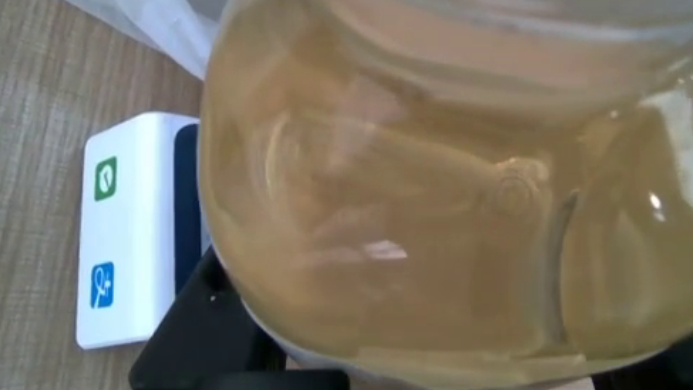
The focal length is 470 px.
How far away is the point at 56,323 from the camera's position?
0.210m

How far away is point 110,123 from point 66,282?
0.079 metres

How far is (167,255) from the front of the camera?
19.2cm

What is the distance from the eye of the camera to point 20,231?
20.7 centimetres

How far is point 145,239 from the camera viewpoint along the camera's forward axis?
19.3 centimetres

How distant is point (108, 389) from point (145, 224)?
0.081 meters

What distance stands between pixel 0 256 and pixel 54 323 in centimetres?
3.5

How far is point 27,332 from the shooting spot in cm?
20.2

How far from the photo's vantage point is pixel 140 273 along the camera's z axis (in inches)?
7.49

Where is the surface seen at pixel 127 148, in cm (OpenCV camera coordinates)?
(-9.4, -2.0, 20.9)

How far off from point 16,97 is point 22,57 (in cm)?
2.0

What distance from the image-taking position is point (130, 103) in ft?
0.826

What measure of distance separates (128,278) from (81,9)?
0.474 ft

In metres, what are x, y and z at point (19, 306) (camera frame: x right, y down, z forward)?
(-0.131, 0.045, 0.202)

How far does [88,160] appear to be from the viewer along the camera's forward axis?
0.225m

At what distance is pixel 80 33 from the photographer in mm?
241

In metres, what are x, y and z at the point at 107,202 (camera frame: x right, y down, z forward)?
(-0.102, 0.003, 0.211)

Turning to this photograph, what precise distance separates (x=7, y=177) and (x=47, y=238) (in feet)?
0.099
